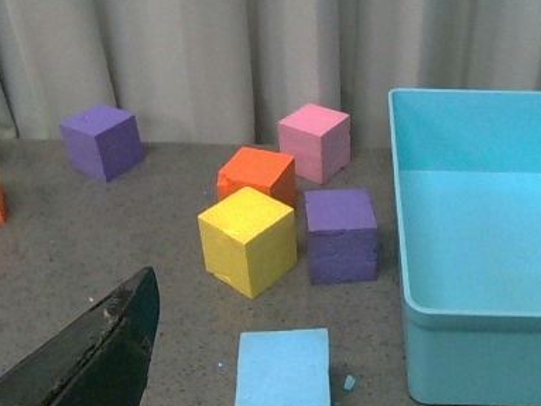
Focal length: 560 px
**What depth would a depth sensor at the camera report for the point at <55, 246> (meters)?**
0.570 m or so.

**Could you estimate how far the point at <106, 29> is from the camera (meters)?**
The point at <106, 29> sits about 0.670 m away.

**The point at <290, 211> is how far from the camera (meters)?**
I'd say 0.478 m.

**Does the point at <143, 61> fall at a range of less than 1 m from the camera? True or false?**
True.

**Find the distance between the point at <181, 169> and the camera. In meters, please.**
Approximately 0.672 m.

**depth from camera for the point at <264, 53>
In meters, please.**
Looks like 0.675 m.

